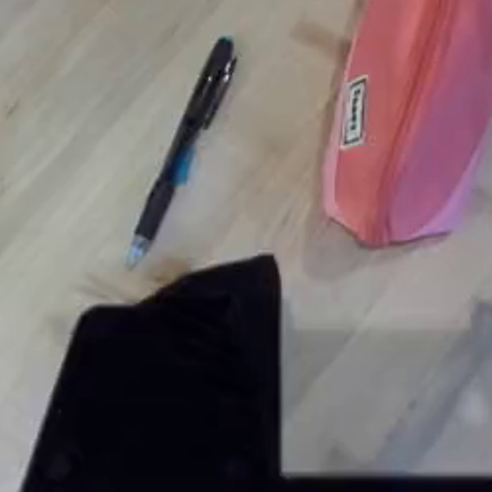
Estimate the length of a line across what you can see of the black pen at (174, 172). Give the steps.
True span: about 14.2 cm
Opposite edges: (135, 265), (231, 40)
Span in the image = sqrt((231 - 135)^2 + (265 - 40)^2) = 245 px
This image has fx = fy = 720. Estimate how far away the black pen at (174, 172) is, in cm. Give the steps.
Distance = focal length * true span / span in the image = 720 * 14.2 / 245 = 41.7 cm
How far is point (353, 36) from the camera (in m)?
0.429
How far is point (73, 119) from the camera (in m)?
0.424
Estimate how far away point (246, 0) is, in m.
0.437
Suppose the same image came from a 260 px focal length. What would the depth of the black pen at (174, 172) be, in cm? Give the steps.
Distance = focal length * true span / span in the image = 260 * 14.2 / 245 = 15.1 cm
